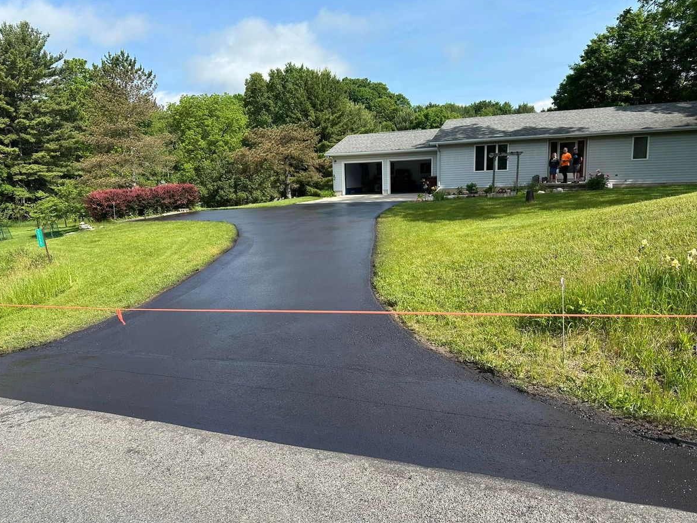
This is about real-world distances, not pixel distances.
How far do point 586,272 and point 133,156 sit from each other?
87.9 ft

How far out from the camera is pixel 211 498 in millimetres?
2862

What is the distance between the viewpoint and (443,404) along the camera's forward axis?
394 cm

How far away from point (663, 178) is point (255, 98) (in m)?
41.9

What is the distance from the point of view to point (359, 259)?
9618 millimetres

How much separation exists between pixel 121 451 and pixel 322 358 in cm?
216

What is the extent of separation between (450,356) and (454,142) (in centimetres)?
2008

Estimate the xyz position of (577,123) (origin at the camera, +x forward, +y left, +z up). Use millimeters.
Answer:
(22785, -11229, 6763)

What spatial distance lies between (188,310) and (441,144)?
19.0m

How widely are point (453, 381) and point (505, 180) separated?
67.4ft

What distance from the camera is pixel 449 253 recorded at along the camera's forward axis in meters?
8.57

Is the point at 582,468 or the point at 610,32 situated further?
the point at 610,32

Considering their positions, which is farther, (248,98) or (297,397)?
(248,98)

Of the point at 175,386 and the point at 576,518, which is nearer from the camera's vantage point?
the point at 576,518

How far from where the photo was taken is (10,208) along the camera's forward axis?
32185 mm

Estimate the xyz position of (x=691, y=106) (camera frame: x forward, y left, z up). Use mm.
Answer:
(22633, -16667, 7542)

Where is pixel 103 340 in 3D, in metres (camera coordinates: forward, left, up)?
(6.27, 3.31, -1.07)

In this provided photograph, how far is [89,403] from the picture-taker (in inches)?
173

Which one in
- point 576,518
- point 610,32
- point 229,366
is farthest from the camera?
point 610,32

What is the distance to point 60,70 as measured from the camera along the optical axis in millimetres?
37545

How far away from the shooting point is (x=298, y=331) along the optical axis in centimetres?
594

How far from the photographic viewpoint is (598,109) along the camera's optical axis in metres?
24.6

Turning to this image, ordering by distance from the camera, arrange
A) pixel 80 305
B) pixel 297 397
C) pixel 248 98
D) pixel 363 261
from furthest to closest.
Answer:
1. pixel 248 98
2. pixel 363 261
3. pixel 80 305
4. pixel 297 397
